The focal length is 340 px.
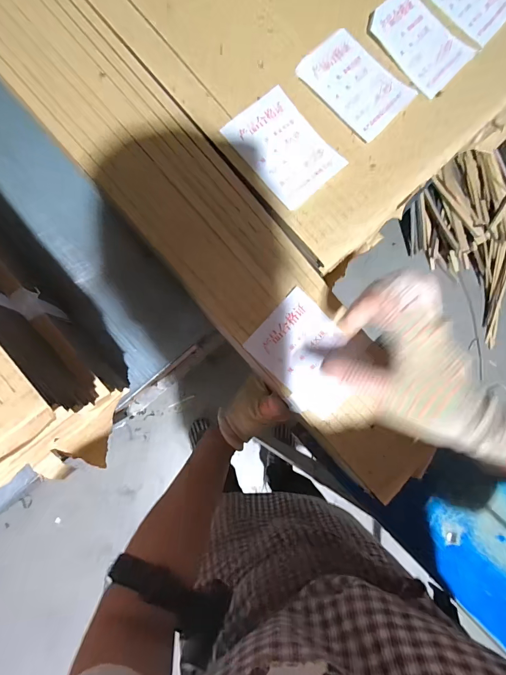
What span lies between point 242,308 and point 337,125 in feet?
0.704

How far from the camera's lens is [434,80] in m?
0.361

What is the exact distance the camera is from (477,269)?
1471 mm

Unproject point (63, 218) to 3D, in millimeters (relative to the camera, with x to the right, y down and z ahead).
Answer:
(-218, -137, 386)

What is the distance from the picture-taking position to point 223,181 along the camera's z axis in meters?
0.322

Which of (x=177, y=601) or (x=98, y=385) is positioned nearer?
(x=98, y=385)

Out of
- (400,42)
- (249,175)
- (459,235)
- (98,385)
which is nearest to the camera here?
(98,385)

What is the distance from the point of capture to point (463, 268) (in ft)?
4.785

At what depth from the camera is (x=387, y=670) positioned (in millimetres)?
216

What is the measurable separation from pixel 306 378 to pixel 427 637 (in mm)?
199

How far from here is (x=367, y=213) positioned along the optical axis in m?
0.338

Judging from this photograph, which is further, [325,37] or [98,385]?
[325,37]

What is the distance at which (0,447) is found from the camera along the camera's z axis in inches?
8.07

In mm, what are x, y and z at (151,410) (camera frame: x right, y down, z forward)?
(-367, 265, 1215)

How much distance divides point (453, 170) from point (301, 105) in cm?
124.3

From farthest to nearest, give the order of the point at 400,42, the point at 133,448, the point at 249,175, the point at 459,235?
the point at 459,235 > the point at 133,448 > the point at 400,42 > the point at 249,175

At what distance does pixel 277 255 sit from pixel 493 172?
1.487 metres

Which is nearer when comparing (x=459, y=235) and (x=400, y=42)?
(x=400, y=42)

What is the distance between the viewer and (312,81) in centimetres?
33.7

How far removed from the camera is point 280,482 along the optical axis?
1247 millimetres

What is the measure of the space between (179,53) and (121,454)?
3.877 ft

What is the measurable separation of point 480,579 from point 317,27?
64.9 centimetres

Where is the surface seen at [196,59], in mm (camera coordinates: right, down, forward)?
(-55, -274, 330)
